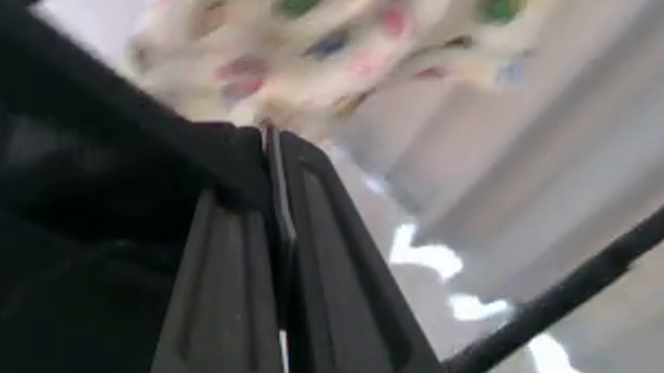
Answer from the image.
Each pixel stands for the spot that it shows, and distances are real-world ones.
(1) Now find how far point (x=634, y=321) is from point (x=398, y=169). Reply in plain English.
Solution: Roughly 1.7 ft.
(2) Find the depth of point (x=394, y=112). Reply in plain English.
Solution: 5.0 ft from the camera.
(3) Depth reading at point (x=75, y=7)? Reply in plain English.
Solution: 5.1 ft, roughly.
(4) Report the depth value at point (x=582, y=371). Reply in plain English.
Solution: About 5.0 ft.
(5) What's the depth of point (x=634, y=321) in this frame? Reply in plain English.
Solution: Point (x=634, y=321) sits about 4.7 ft away.
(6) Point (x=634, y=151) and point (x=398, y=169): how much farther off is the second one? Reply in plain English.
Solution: 1.0 ft behind.
